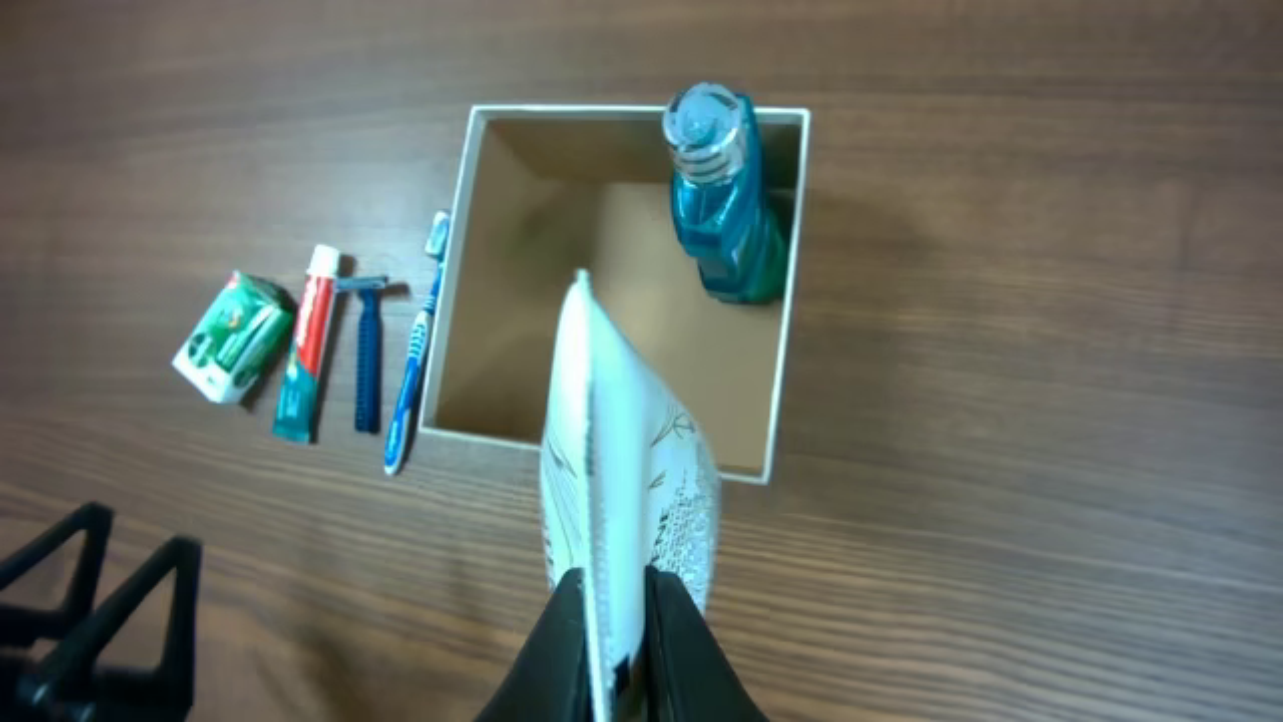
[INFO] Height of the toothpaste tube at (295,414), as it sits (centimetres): 2
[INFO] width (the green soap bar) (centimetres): 6
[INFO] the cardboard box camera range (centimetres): 45
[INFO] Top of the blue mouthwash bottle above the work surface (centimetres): 17
